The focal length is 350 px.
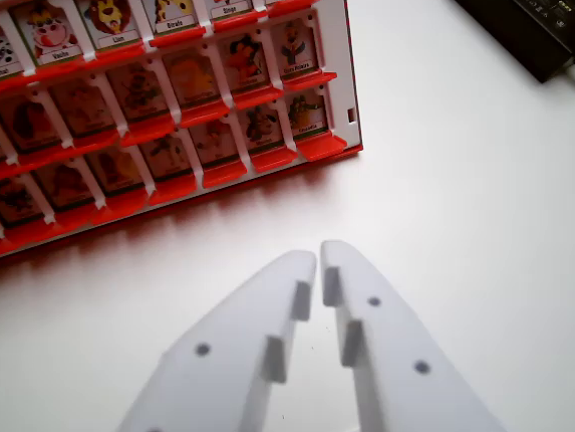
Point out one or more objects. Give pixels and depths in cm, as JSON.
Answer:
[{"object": "red plastic guessing-game board", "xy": [158, 191], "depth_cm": 21.7}, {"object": "cartoon lion card", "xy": [107, 15], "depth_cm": 17.9}, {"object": "plain white tabletop", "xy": [479, 216], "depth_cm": 23.2}, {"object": "black boxy power brick", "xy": [519, 20], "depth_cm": 25.6}]

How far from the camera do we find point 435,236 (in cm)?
22.8

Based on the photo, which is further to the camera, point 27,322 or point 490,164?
point 490,164

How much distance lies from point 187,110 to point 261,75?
0.162ft

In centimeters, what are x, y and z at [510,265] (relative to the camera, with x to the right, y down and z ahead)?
(13.9, 3.1, 22.1)

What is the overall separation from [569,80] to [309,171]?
0.21 metres

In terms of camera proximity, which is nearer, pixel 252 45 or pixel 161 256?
pixel 252 45

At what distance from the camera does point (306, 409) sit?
197 millimetres

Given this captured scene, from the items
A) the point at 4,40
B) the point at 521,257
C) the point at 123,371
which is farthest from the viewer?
the point at 521,257

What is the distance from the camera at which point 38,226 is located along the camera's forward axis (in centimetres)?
21.1

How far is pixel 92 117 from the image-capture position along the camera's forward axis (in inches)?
7.80

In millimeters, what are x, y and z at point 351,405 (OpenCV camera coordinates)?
(36, 107, 197)

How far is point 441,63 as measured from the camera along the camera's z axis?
273mm

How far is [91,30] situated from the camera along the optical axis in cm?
18.0

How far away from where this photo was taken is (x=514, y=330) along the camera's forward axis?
20.8 cm

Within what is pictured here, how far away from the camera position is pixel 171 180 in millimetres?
224

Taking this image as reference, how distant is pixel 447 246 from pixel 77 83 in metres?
0.24

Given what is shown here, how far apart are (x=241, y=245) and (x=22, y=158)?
135mm
